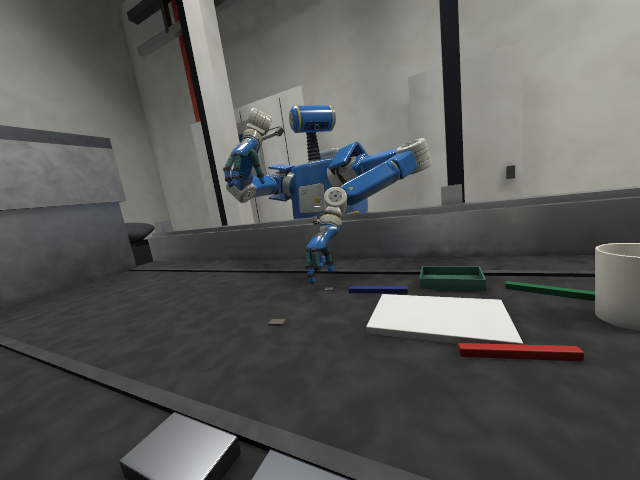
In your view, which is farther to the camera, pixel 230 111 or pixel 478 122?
pixel 230 111

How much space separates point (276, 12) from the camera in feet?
10.557

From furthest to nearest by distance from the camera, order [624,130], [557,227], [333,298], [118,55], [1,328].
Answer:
[118,55] > [624,130] > [1,328] > [557,227] > [333,298]

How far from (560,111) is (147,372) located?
3.450 meters

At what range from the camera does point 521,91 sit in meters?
2.254

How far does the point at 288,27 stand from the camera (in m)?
3.196

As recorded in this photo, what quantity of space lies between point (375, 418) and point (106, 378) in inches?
16.72

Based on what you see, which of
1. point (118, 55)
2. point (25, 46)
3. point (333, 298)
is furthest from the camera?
point (118, 55)

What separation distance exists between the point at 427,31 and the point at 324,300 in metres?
3.246

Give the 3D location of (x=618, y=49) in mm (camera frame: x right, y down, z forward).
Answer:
(2486, -1587, 2107)

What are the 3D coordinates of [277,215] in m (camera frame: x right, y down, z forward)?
(-0.552, -0.318, 3.284)

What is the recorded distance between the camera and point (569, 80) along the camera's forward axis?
7.431ft

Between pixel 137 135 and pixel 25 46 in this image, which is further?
pixel 137 135

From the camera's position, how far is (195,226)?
469.6 cm

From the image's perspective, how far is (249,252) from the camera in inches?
45.27

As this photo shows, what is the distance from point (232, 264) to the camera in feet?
3.669

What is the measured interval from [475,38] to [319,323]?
3.275m

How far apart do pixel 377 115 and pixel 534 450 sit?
325.7 centimetres

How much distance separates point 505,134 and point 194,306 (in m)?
2.914

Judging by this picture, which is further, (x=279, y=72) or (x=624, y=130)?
(x=279, y=72)

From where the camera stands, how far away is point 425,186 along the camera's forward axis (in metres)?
2.744

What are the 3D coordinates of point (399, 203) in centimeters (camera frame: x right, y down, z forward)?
(97.4, -44.7, 310.0)

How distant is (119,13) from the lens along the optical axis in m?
4.308
